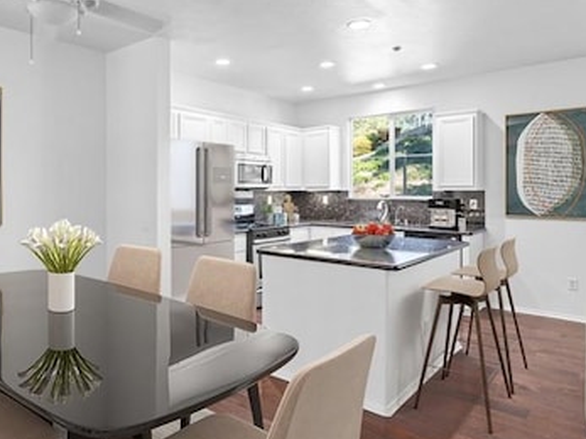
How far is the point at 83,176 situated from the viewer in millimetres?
3942

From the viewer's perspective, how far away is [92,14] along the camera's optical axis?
3.13 m

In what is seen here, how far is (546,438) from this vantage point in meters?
2.83

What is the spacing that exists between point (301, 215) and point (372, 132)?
161cm

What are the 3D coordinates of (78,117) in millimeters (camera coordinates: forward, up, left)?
(3863, 915, 1933)

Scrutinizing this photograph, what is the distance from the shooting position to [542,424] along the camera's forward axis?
2.99 metres

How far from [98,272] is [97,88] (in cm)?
171

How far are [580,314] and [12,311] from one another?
526 cm

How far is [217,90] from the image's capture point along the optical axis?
5.53 m

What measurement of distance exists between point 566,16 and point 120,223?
12.9 ft

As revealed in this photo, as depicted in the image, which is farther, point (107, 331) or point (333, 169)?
point (333, 169)

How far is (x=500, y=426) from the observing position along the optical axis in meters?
2.92

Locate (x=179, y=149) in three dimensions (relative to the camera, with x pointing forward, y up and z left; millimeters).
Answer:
(4226, 662, 1084)

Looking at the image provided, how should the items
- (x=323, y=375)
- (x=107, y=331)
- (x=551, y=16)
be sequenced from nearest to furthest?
(x=323, y=375), (x=107, y=331), (x=551, y=16)

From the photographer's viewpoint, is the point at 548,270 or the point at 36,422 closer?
the point at 36,422

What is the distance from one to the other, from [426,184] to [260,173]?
2.02m

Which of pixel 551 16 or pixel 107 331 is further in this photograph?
pixel 551 16

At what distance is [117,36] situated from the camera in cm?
364

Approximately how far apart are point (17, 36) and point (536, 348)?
5005mm

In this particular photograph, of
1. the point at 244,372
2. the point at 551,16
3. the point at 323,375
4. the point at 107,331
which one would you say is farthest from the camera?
the point at 551,16

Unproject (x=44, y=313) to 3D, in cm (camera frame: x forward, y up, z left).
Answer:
(191, -41, 109)

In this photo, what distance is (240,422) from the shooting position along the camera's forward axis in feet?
5.39

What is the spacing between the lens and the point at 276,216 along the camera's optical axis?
606 cm
